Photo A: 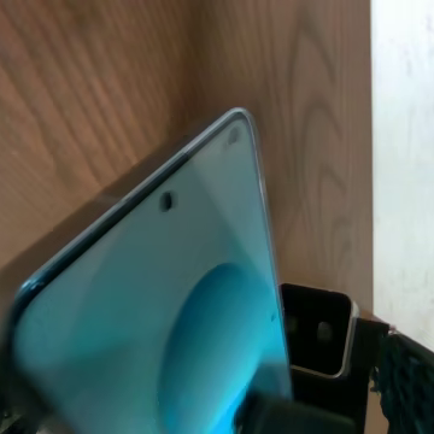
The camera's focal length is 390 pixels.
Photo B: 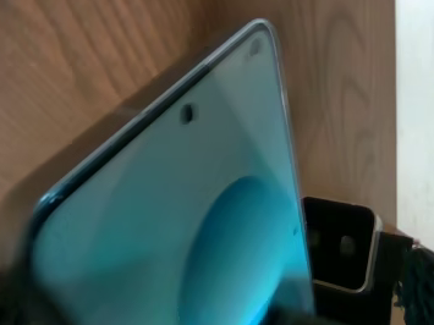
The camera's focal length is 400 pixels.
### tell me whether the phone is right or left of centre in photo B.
Right.

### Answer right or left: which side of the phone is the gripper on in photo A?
Left.

